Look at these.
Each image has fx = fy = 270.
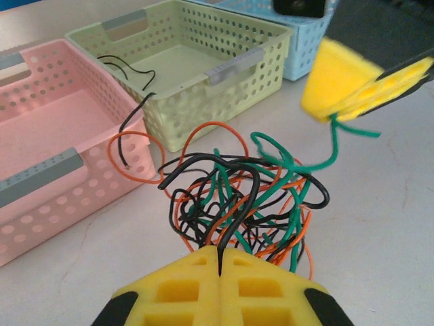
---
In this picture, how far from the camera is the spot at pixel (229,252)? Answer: It's roughly 8.6 cm from the lens.
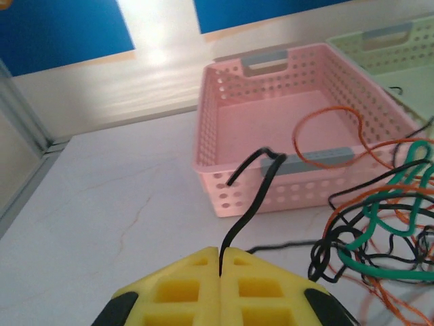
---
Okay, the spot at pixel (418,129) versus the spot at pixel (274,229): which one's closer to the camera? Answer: The spot at pixel (418,129), I think.
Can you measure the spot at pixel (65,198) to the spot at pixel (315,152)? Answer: approx 35.3 cm
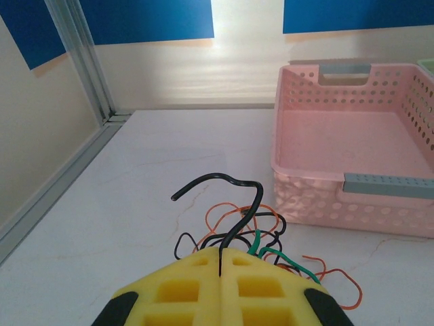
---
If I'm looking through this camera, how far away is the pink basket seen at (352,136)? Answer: The pink basket seen at (352,136) sits about 41.2 cm away.
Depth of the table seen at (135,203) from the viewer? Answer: Roughly 34.6 cm.
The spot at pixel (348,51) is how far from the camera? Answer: Somewhere near 46.5 cm.
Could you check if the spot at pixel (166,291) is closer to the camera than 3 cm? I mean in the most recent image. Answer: Nope.
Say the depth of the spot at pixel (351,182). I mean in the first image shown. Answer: The camera is 25.7 cm from the spot at pixel (351,182).
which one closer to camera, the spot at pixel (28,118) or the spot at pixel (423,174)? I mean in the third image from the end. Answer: The spot at pixel (423,174) is closest.
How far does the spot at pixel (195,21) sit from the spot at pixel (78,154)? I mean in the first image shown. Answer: Somewhere around 36.9 cm.
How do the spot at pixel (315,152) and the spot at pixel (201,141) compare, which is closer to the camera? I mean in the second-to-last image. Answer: I'd say the spot at pixel (315,152).
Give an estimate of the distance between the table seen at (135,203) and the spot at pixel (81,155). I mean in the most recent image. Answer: About 20.5 cm.
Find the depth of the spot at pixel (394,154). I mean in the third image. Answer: I'd estimate 36.8 cm.
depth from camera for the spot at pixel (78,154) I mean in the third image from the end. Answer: Looks like 20.7 cm.
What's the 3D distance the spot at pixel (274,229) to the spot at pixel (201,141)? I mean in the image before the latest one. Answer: 12.5 cm or so.
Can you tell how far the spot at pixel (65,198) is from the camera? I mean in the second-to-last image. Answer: The depth is 39.1 cm.
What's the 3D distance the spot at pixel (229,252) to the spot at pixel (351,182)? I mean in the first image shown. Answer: Straight line: 21.2 cm.
